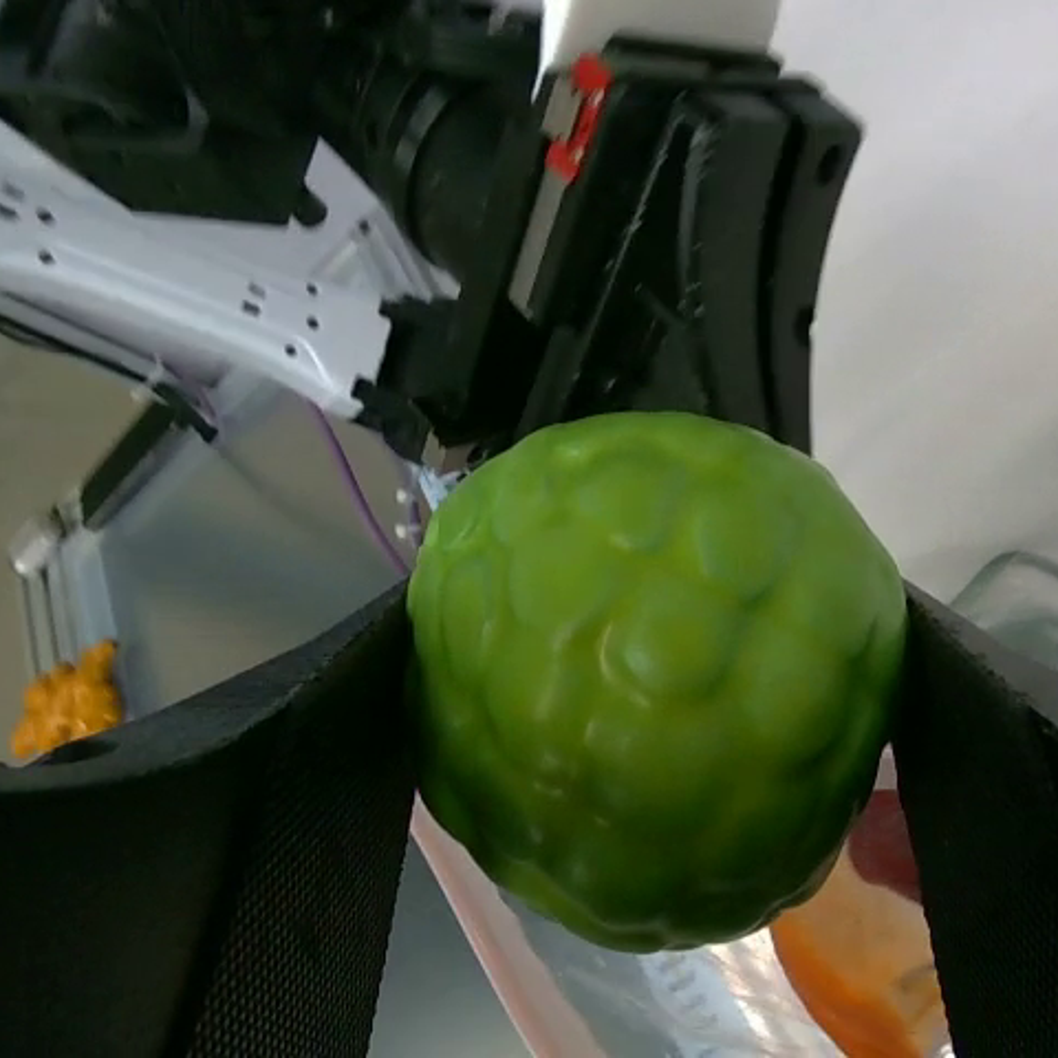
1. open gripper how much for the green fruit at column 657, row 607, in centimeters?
Probably around 6.8 centimeters.
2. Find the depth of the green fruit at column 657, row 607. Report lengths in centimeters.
I'd say 10.4 centimeters.
